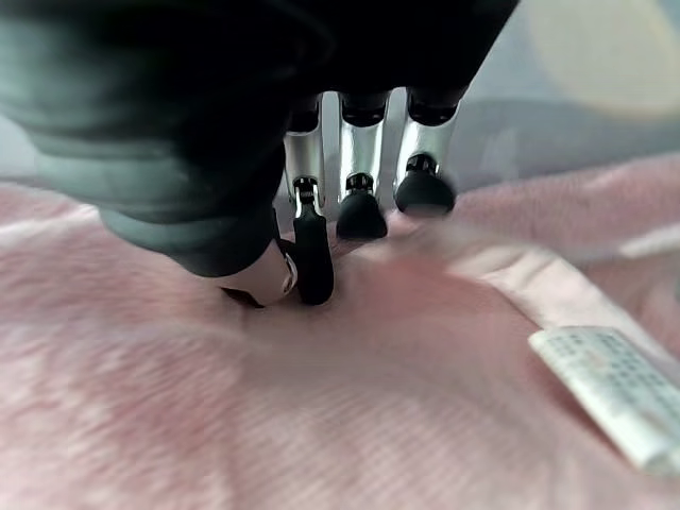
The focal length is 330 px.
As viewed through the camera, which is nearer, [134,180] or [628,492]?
[134,180]

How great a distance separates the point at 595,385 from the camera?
10.8 cm

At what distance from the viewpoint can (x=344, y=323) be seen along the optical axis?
146 millimetres

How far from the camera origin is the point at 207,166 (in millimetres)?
62

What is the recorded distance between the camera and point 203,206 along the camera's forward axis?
0.230ft

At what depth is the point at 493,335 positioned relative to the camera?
149 millimetres

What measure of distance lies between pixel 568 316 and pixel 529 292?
18 mm

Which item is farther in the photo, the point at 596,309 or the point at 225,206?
the point at 596,309

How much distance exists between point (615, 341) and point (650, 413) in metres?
0.04

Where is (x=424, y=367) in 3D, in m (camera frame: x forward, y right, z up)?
(0.136, 0.040, -0.038)

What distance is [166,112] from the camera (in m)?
0.05

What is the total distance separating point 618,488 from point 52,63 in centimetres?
15.5

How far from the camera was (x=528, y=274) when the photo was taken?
15.7 centimetres

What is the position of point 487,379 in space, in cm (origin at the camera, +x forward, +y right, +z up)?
(14.1, 6.8, -4.5)

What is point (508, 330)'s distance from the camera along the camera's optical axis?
0.493 feet

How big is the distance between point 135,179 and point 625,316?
7.47 inches

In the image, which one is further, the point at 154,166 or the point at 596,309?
the point at 596,309
